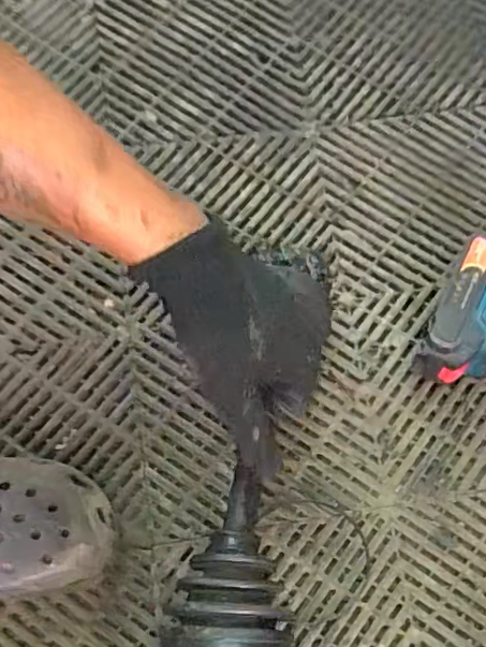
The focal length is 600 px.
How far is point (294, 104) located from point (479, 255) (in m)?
0.289

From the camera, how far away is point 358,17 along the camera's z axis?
29.14 inches

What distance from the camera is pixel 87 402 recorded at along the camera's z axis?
553 mm

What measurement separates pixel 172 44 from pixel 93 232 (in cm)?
45.8

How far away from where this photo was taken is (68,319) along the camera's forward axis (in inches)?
23.51

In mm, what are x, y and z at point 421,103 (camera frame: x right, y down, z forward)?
(187, -204, 683)

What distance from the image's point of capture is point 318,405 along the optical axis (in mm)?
528

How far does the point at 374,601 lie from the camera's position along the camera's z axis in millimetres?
432

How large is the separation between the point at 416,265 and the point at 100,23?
42.2 centimetres

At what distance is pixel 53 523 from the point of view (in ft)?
1.486

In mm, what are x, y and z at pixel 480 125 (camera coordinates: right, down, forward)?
(242, -182, 660)

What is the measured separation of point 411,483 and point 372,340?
0.452ft

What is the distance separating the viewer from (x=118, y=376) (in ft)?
1.853

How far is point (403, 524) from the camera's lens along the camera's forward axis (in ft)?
1.523

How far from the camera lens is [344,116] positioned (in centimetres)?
68.4

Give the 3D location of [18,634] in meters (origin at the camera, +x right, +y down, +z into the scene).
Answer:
(-0.179, 0.247, 0.452)
